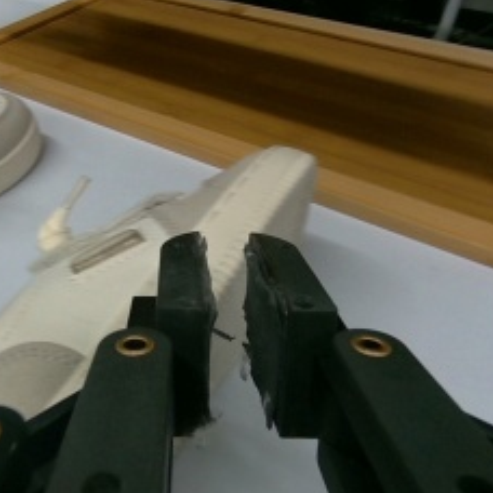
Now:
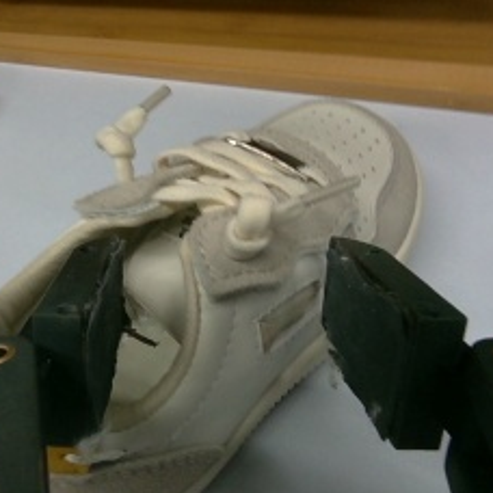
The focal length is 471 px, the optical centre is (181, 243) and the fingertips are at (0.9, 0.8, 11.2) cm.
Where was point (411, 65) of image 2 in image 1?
[450, 215]
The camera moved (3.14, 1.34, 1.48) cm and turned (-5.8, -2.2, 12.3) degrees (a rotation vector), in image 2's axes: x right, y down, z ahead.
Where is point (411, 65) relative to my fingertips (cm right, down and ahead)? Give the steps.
In image 1: (450, 215)
Lens distortion: small
With the camera's turn undone = (450, 215) rotated by (5.8, 2.2, -12.3) degrees = (462, 104)
Shift in x = 462 - 411 = 51 px
Pixels from centre = 462 - 181 = 281 px
Depth = (focal length × move right - pixels from centre × move ahead) / shift = (471 × 3.14 - 281 × 1.48) / 51 = (1478.94 - 415.88) / 51 = 1063.06 / 51 = 20.8 cm
Right of the camera = (x - centre x) × depth / focal length = (411 - 181) × 20.8 / 471 = 10.2 cm
Down from the camera = (y - centre y) × depth / focal length = (65 - 243) × 20.8 / 471 = -7.9 cm
From the fingertips = (right, down, depth) - fingertips = (10.2, -7.9, 20.8) - (0.9, 0.8, 11.2) = (9.3, -8.7, 9.6) cm
Would the fingertips close on that exact spot? no
